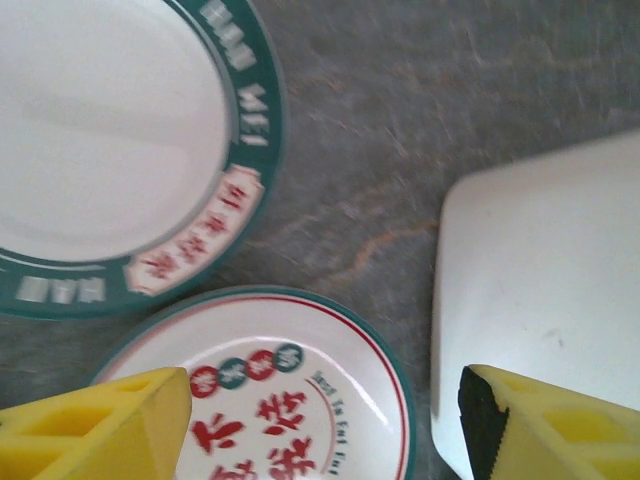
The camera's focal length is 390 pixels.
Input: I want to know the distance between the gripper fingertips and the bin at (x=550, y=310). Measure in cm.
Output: I'd put it at 11.1 centimetres.
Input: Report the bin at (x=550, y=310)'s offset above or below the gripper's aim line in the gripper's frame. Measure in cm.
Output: It's 2.1 centimetres down.
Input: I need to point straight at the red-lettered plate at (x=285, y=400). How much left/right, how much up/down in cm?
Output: Approximately 1.8 centimetres left and 9.6 centimetres down.
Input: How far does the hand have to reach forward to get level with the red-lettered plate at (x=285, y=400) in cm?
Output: Roughly 8.2 centimetres ahead of the tips.
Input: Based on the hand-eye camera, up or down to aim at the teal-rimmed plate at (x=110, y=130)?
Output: The answer is up.
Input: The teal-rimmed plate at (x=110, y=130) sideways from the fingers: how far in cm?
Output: Around 9.7 centimetres left.
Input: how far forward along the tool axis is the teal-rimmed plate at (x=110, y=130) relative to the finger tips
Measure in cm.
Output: Around 11.3 centimetres forward.
